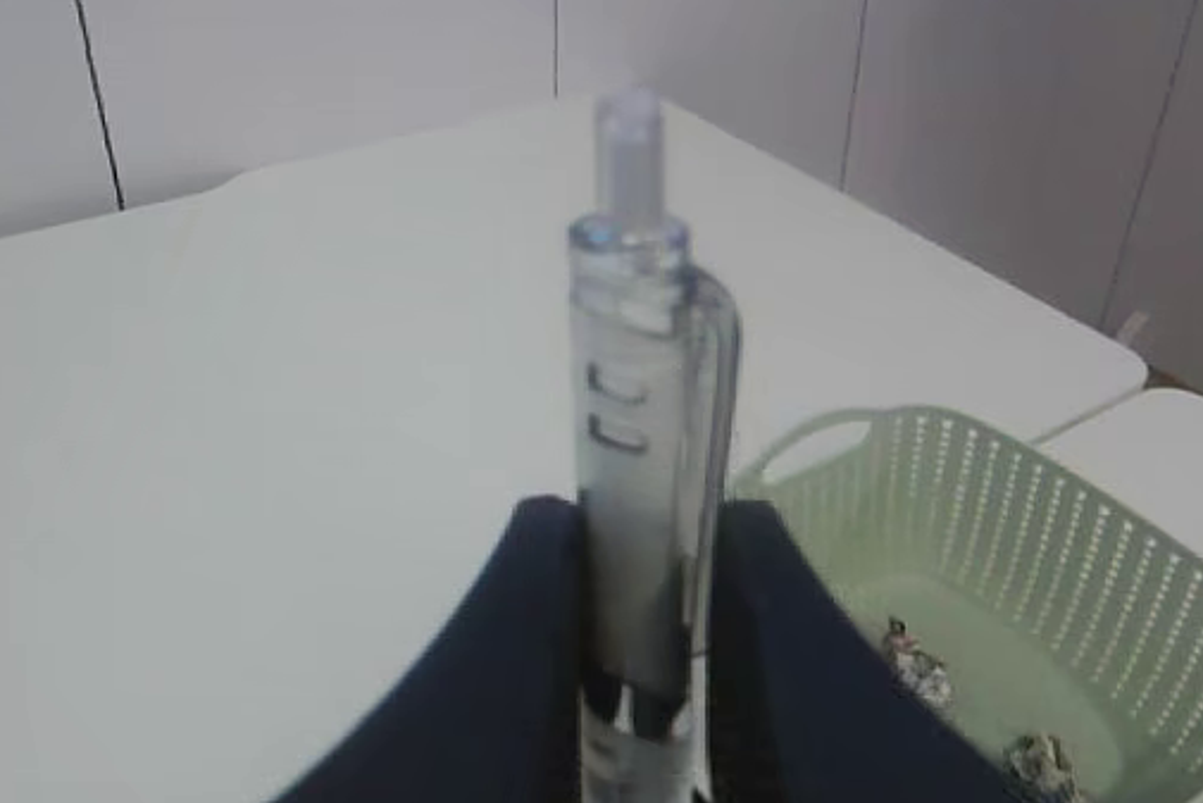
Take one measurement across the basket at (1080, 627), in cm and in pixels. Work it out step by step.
Physical span ≈ 10.9 cm
Opposite edges: (955, 694), (1100, 493)
Apparent span = √((1100 - 955)² + (694 - 493)²) = 248 px
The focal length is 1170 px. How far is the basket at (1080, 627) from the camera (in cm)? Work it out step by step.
Depth = focal length × physical span / apparent span = 1170 × 10.9 / 248 = 51.4 cm
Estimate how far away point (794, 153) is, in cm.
132.3
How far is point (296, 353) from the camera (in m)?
0.744
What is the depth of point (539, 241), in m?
0.880
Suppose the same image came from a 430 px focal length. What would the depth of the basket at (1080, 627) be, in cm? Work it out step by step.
Depth = focal length × physical span / apparent span = 430 × 10.9 / 248 = 18.9 cm
